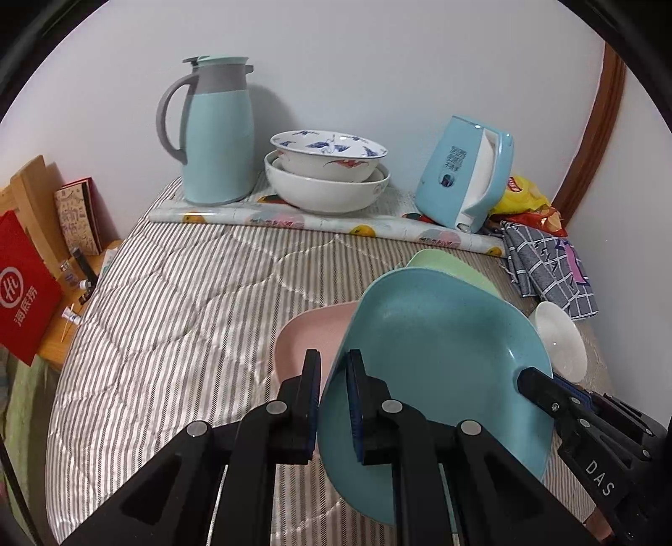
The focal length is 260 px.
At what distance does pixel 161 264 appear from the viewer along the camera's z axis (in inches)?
11.17

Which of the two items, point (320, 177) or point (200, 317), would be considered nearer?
point (200, 317)

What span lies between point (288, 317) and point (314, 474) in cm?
15.7

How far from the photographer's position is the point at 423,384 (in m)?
0.139

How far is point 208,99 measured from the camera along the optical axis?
0.248m

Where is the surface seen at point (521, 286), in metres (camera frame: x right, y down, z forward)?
(0.319, -0.009, 0.350)

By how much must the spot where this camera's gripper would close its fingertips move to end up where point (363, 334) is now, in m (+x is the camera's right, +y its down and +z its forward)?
(0.018, -0.011, 0.013)

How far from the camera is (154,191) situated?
46.1 centimetres

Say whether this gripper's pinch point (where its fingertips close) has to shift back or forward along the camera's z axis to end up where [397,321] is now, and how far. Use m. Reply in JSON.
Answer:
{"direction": "forward", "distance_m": 0.024}

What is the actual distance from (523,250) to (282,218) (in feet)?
1.276

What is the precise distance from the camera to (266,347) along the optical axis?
23.9 centimetres

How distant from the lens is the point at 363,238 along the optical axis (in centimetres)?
36.7

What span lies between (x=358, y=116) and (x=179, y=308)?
434 millimetres

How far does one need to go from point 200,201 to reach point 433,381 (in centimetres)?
39.7

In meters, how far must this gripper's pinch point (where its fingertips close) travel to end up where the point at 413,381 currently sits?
0.052

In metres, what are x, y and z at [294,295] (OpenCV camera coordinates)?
(-0.042, 0.005, 0.285)

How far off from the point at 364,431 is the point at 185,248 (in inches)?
12.89

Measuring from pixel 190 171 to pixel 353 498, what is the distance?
16.79 inches

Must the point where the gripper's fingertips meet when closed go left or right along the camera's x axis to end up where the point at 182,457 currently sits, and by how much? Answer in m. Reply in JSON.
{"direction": "left", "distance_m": 0.042}

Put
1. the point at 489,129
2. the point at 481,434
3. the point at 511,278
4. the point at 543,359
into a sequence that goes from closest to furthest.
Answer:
the point at 481,434, the point at 543,359, the point at 489,129, the point at 511,278

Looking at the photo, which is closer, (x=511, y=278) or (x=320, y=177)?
(x=320, y=177)

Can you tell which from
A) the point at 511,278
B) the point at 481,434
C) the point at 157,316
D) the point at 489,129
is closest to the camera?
the point at 481,434

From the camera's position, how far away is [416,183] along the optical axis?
0.504 metres

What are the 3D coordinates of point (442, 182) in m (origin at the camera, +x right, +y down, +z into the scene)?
(0.185, -0.184, 0.378)

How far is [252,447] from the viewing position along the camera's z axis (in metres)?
0.060

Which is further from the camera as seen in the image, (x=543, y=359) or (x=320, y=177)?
(x=320, y=177)

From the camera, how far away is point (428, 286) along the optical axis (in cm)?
15.8
